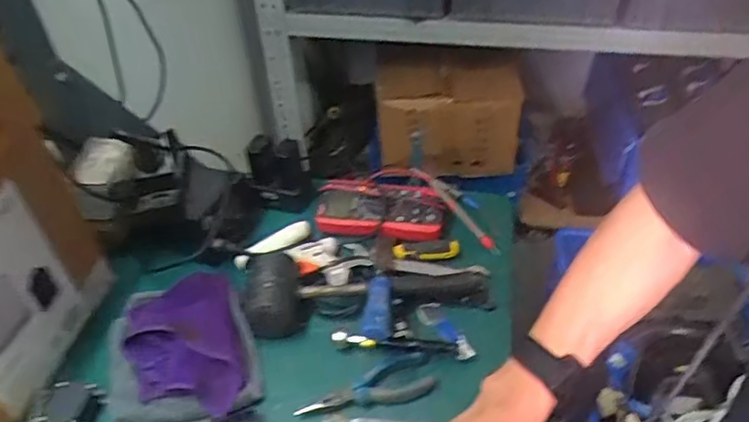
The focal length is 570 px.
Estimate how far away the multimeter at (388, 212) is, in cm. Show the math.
Opposite edges: (317, 207), (447, 215)
Actual size across the line of sight ≈ 19.1 cm
Apparent size = √((447 − 317)² + (215 − 207)²) = 130 px
Depth = focal length × actual size / apparent size = 570 × 19.1 / 130 = 83.7 cm
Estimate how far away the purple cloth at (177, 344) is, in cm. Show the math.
Opposite edges: (210, 272), (211, 416)
Actual size across the line of sight ≈ 17.2 cm
Apparent size = √((211 − 210)² + (416 − 272)²) = 144 px
Depth = focal length × actual size / apparent size = 570 × 17.2 / 144 = 68.1 cm
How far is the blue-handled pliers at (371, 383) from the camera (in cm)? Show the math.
Opposite edges: (294, 412), (437, 385)
Actual size across the line of sight ≈ 16.5 cm
Apparent size = √((437 − 294)² + (412 − 385)²) = 146 px
Depth = focal length × actual size / apparent size = 570 × 16.5 / 146 = 64.4 cm
